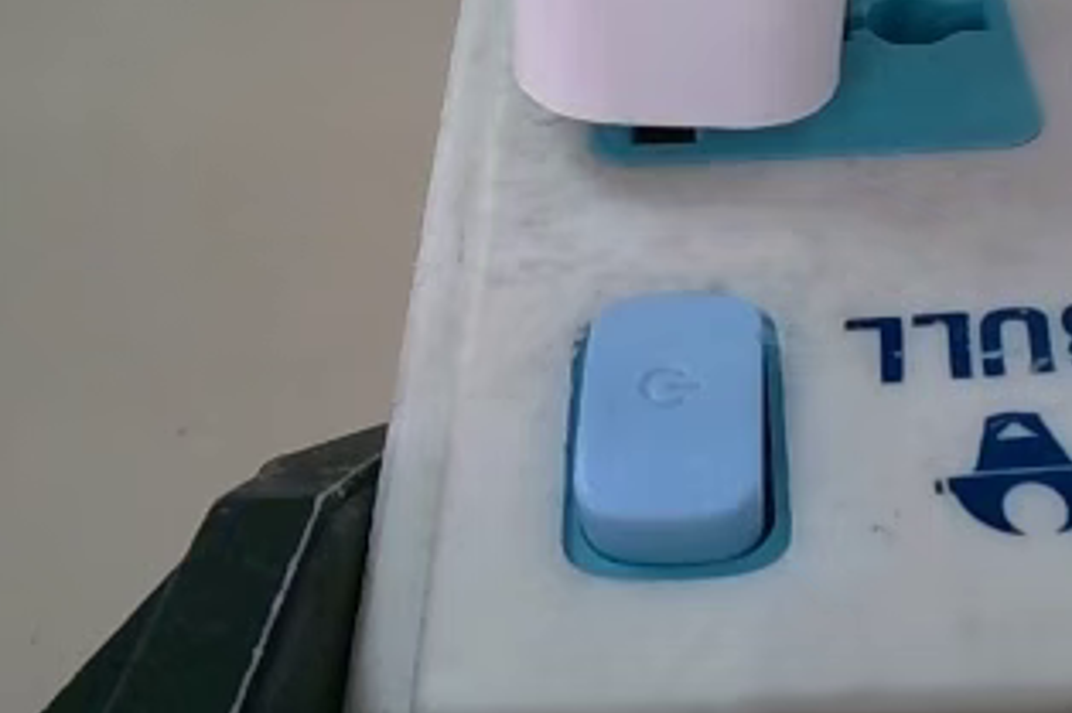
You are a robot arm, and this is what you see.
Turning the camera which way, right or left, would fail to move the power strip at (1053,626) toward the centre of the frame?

Left.

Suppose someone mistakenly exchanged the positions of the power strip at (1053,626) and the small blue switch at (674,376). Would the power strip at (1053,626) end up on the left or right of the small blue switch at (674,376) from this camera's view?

Left.

